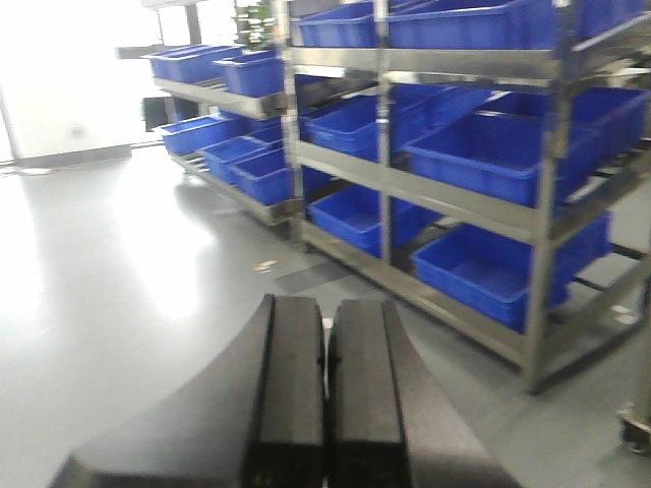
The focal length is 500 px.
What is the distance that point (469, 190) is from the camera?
5.004 ft

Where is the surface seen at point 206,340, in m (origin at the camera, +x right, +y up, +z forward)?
(-0.385, -0.428, 1.829)

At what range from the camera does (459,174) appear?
1539 mm

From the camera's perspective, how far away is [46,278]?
233.8 centimetres

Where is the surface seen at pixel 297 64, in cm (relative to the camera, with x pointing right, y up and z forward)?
(-6.6, 66.0, 211.5)

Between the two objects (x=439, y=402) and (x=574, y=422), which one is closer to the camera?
(x=439, y=402)

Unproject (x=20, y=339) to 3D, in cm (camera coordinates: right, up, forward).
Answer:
(-110.6, -44.4, 192.6)

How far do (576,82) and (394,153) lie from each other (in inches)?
26.56

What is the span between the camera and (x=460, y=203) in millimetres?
1564

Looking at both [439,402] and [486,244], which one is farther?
[486,244]

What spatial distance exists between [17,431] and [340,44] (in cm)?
162.9

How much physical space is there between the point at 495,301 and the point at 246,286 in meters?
1.086

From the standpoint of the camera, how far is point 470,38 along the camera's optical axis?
1389 mm

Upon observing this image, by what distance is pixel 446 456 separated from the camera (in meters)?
0.067

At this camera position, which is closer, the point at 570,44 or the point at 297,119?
the point at 570,44

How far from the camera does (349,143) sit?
1.963 meters

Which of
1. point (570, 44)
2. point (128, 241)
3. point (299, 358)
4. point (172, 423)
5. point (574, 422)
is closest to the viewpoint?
point (172, 423)

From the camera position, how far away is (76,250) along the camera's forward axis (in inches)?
102.90

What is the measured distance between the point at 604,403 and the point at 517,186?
71.0cm

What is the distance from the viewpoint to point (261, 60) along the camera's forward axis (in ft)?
7.417

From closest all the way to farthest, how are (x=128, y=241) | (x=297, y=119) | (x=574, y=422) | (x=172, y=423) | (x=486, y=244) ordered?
1. (x=172, y=423)
2. (x=574, y=422)
3. (x=486, y=244)
4. (x=297, y=119)
5. (x=128, y=241)

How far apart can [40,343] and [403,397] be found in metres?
2.097

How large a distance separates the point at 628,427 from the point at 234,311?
1.339 metres
